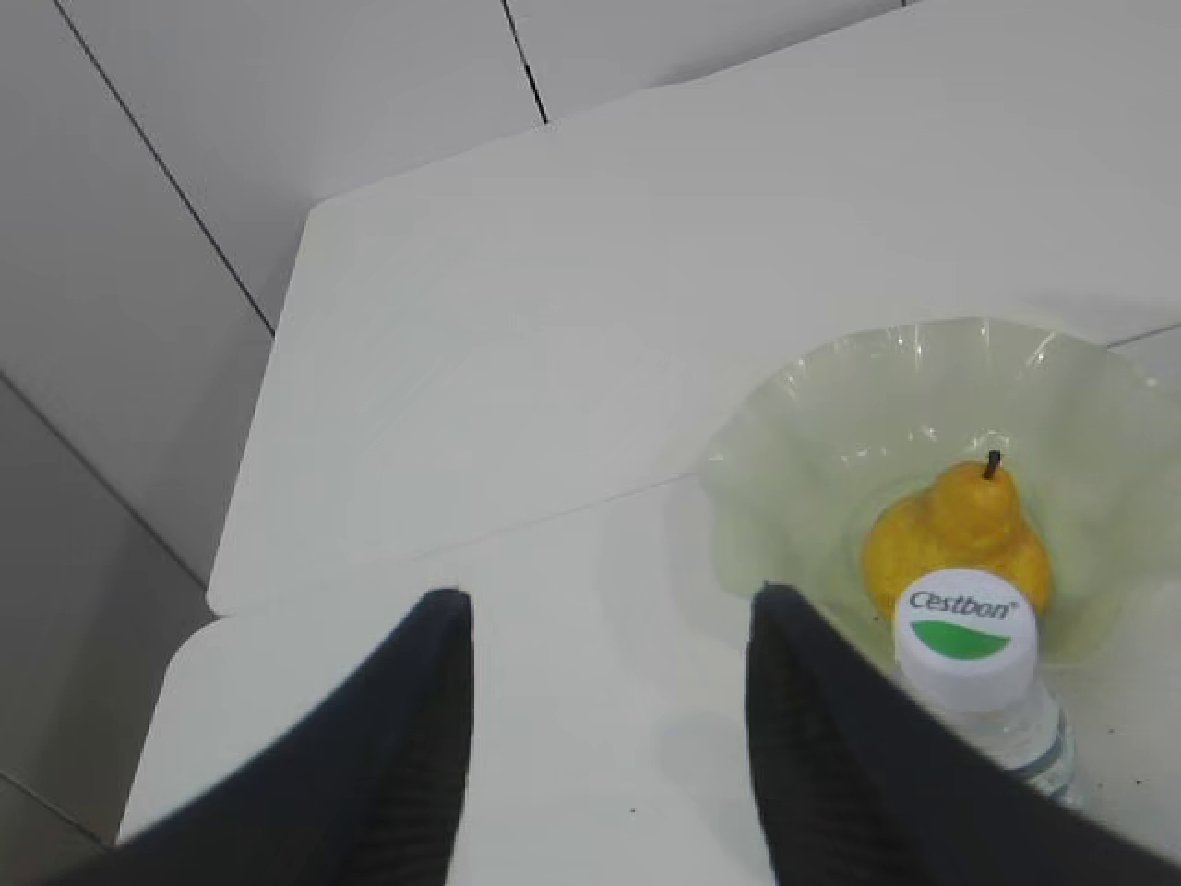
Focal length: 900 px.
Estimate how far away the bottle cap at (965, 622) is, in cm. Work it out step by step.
Real size ~ 3.3 cm
Endpoints: (965, 569), (965, 711)
Size in the image = 711 - 569 = 142 px
Distance from the camera = focal length * real size / size in the image = 900 * 3.3 / 142 = 20.9 cm
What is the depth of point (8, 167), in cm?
95.3
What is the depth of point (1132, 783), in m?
0.343
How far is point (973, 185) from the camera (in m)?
0.674
